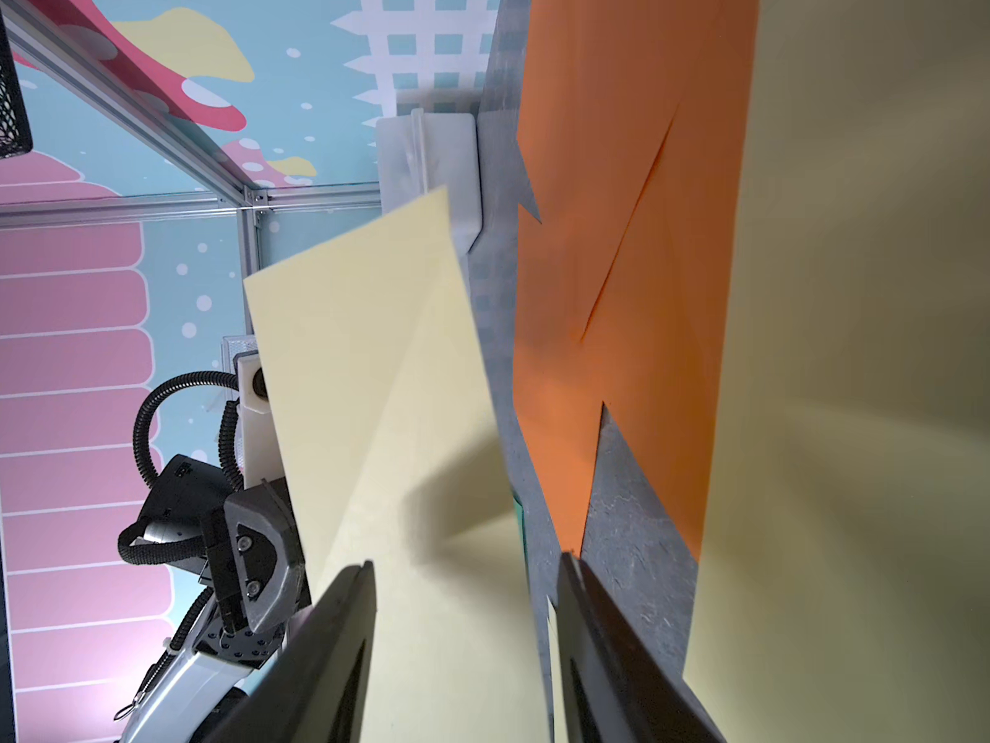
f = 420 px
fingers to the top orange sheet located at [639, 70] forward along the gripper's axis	4.3 in
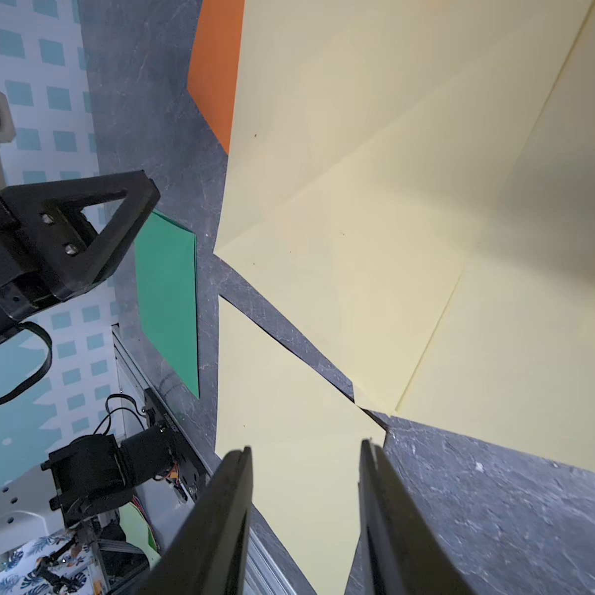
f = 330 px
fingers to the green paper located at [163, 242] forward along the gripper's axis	12.3 in
